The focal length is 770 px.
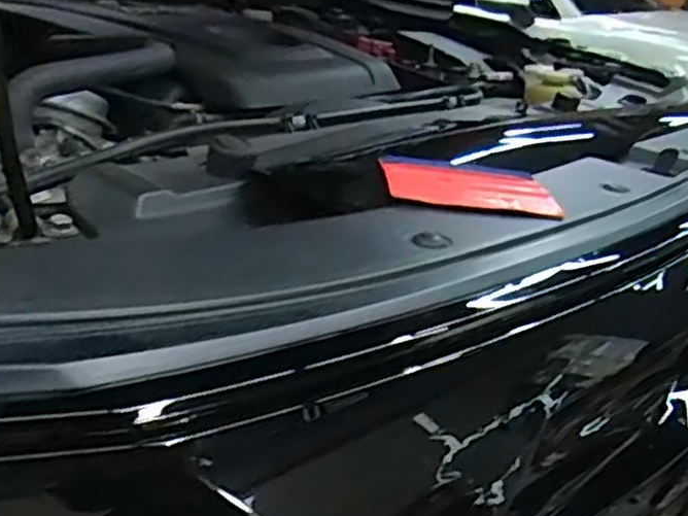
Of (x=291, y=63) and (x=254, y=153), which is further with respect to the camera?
(x=291, y=63)

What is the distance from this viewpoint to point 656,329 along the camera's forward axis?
100.1 cm

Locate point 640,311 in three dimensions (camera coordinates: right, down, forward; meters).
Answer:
(0.401, 0.073, 1.007)

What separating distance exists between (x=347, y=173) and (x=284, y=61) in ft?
1.540

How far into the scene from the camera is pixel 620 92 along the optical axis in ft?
3.498

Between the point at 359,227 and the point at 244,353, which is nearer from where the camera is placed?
the point at 244,353

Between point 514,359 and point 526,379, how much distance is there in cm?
2.8

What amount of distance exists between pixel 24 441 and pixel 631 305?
92.4cm

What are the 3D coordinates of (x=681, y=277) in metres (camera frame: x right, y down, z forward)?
(0.422, 0.025, 0.926)

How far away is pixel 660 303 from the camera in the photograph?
0.974m

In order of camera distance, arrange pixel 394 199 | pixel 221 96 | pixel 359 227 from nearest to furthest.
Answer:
1. pixel 359 227
2. pixel 394 199
3. pixel 221 96

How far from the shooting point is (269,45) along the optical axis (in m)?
0.906

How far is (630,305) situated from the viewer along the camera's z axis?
1.014 m

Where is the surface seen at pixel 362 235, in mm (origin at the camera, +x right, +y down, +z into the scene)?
(9, -11, 367)

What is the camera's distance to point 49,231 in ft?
1.274

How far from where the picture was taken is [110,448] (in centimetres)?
23.0

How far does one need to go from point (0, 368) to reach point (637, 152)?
1.870 feet

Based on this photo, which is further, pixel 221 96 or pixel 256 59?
pixel 256 59

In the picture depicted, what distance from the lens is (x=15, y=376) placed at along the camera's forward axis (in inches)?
9.20

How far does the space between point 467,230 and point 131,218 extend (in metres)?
0.174

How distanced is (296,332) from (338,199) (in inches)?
6.33

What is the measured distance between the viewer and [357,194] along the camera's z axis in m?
0.429

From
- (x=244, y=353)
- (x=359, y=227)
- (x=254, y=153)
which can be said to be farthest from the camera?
(x=254, y=153)
